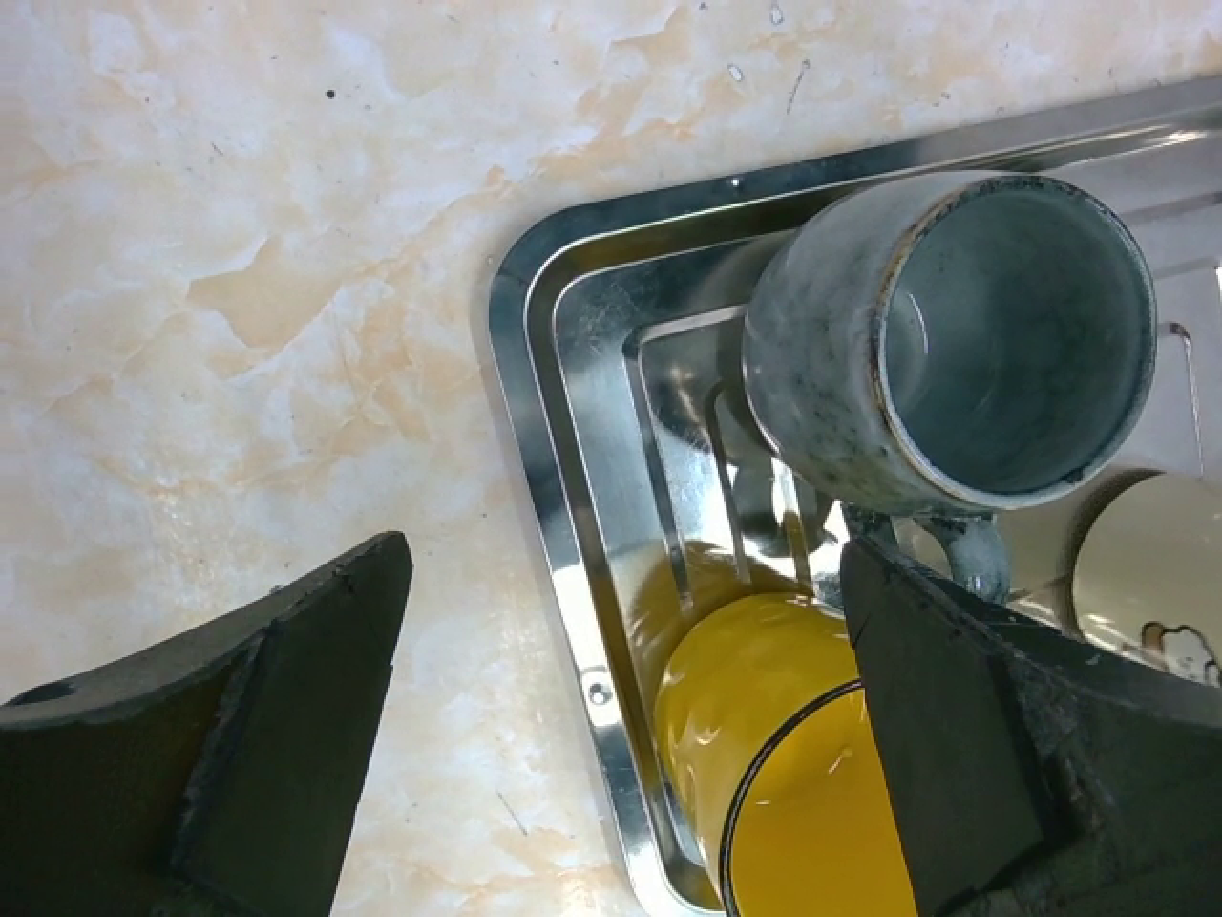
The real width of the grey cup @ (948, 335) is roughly 0.097 m.
